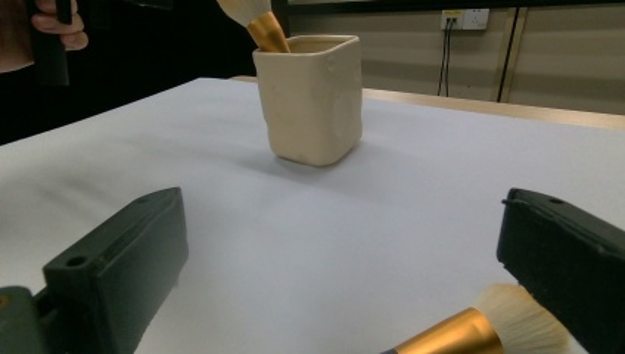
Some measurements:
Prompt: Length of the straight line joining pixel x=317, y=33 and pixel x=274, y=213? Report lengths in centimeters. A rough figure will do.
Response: As the crow flies, pixel x=317, y=33 to pixel x=274, y=213 is 159 centimetres.

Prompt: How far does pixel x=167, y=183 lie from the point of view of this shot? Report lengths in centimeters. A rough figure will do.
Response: Pixel x=167, y=183 sits 32 centimetres from the camera.

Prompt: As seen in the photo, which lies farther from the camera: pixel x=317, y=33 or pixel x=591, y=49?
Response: From the camera's viewpoint, the farther of pixel x=317, y=33 and pixel x=591, y=49 is pixel x=317, y=33.

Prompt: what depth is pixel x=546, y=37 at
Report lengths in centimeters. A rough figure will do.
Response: In camera coordinates, pixel x=546, y=37 has a depth of 118 centimetres.

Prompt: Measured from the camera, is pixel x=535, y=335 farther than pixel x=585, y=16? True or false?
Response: false

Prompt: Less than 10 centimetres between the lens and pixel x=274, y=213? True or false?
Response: false

